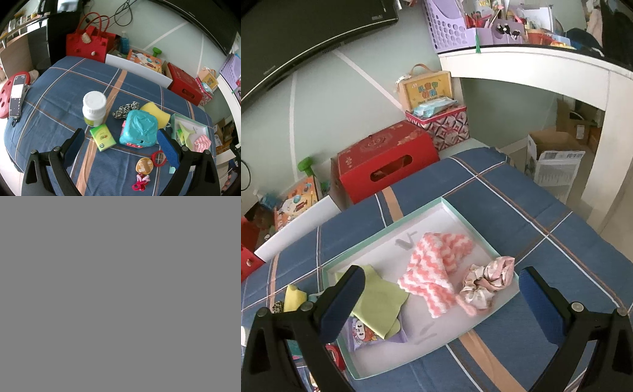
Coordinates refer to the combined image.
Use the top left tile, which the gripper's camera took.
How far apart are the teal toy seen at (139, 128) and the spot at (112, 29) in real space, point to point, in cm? 74.2 centimeters
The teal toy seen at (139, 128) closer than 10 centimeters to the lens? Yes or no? no
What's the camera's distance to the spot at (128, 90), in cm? 36.8 centimeters
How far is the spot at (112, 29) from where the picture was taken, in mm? 553 millimeters
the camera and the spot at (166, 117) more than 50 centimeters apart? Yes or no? no
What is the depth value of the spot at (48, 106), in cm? 23.8 centimeters
